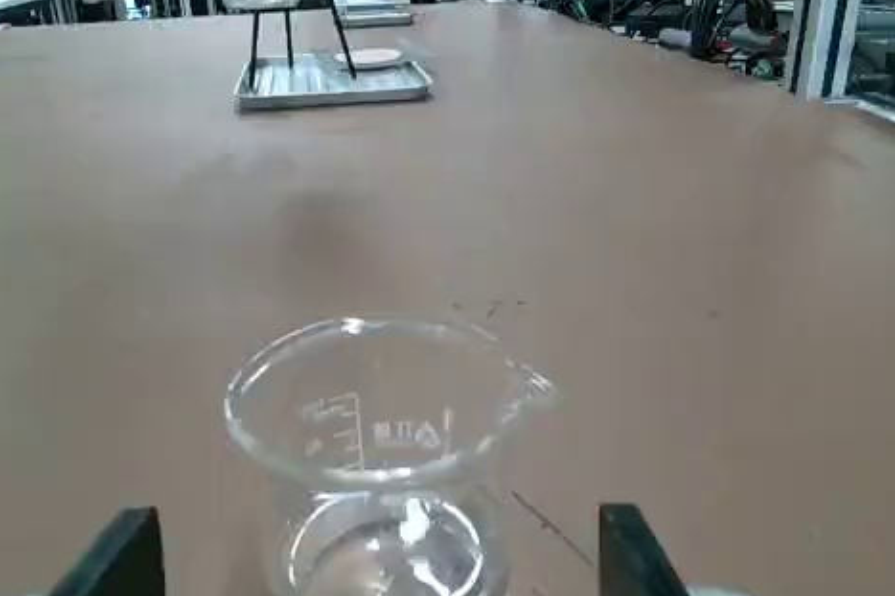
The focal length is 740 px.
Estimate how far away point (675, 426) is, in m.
0.246
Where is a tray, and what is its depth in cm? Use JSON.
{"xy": [317, 81], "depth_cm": 79.4}
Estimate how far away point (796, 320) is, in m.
0.310
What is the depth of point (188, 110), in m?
0.726
